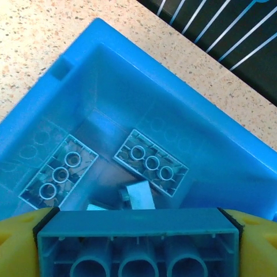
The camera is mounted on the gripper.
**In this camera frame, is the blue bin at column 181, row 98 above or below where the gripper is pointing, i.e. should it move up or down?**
up

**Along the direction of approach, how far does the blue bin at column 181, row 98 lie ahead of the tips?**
0.053 m

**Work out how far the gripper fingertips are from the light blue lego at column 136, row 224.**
0.020 m

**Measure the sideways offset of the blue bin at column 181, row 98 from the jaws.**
right by 0.023 m

